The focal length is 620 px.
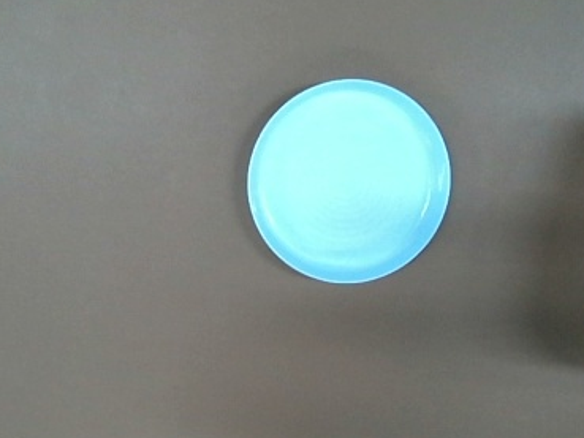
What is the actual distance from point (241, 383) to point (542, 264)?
317 millimetres

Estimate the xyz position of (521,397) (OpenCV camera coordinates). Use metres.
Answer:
(0.233, 0.182, 0.623)

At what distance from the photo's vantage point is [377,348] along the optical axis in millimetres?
606

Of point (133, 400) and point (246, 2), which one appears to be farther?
point (133, 400)

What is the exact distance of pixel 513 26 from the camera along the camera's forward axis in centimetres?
57.8

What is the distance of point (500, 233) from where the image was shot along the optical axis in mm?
601

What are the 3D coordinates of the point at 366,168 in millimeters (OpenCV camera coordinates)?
(68, -46, 580)

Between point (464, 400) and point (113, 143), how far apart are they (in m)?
0.428

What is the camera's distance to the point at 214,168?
573 millimetres

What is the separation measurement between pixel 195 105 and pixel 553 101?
331 mm

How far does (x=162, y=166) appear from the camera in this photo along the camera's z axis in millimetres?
569

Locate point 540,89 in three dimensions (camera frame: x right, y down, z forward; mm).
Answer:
(228, -119, 587)

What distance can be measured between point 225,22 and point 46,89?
0.566 feet

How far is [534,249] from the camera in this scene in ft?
1.986

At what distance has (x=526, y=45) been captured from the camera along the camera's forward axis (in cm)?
58.1

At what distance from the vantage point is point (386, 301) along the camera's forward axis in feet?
1.971

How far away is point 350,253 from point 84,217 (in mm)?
253

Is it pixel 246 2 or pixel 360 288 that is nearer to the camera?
pixel 246 2

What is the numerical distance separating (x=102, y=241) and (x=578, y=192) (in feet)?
1.496

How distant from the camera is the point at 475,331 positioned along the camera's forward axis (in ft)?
2.006
